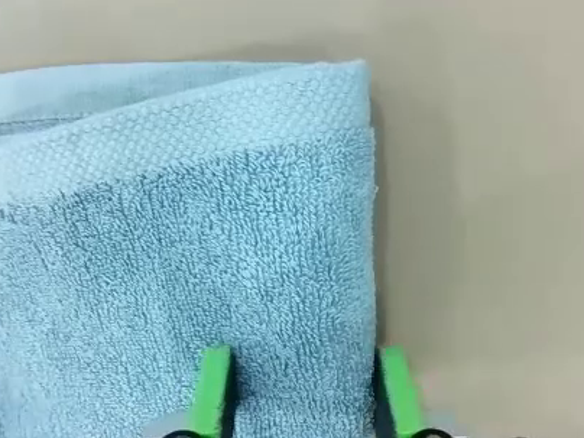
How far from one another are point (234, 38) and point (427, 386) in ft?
0.409

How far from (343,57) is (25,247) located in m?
0.112

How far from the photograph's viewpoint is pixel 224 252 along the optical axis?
5.42 inches

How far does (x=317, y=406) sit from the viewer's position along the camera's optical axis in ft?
0.457

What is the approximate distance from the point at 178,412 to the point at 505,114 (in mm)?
132

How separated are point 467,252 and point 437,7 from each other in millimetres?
73

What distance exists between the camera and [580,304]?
146mm

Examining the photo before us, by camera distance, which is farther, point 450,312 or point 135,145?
point 450,312

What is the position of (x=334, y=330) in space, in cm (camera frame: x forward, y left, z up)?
(13.5, -1.1, -2.9)

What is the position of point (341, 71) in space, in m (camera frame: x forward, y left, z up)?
(0.123, -0.012, 0.036)

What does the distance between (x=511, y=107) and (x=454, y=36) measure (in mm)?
26

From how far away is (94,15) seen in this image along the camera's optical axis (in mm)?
160

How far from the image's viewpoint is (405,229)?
15.3 centimetres

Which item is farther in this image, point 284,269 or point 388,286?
point 388,286

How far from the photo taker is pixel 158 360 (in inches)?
5.96

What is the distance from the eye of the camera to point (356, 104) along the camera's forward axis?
0.125m

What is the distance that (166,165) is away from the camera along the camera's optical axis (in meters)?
0.134

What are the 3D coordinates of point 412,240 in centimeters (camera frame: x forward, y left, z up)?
(15.3, -3.6, -0.6)

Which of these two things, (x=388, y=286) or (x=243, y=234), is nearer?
(x=243, y=234)

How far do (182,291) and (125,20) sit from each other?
0.090 m

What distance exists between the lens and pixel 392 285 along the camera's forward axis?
156mm
